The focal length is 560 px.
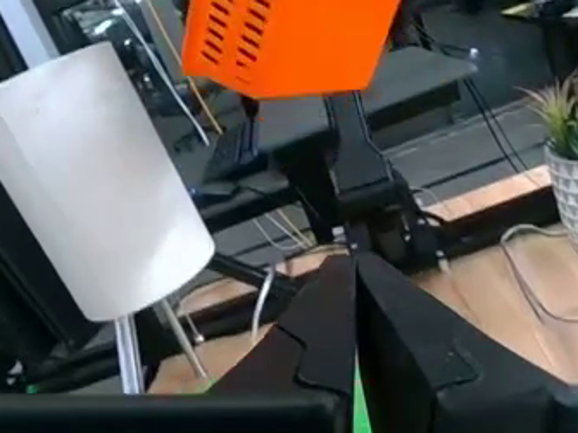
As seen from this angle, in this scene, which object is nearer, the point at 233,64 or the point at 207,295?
the point at 233,64

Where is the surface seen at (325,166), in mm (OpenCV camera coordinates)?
(75, -104, 1148)

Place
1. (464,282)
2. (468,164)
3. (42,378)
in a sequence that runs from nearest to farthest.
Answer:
(464,282), (42,378), (468,164)

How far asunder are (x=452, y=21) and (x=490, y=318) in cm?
355.2

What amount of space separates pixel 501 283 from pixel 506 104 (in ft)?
11.87

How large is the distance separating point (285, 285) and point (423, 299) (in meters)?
0.73

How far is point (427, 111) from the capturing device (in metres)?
1.14

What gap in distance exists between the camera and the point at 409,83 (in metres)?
1.19

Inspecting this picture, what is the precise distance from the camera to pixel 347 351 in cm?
6.8

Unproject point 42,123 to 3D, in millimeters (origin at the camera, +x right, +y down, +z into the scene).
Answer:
(-222, -84, 505)

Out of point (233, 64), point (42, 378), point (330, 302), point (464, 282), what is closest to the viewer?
point (330, 302)

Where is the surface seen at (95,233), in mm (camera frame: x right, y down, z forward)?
(-186, 16, 548)

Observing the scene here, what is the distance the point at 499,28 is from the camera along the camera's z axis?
3.74 m

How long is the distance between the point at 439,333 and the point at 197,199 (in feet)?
3.81

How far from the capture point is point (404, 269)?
2.562 feet

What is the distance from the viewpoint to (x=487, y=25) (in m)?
3.74

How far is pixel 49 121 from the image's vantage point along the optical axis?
507 mm

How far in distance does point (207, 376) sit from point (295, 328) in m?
0.66

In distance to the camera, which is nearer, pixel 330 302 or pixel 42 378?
pixel 330 302

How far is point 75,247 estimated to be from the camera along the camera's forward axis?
0.55 meters

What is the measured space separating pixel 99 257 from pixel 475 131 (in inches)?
138.94

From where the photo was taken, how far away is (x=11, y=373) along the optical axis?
88.7 centimetres

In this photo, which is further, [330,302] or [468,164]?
[468,164]
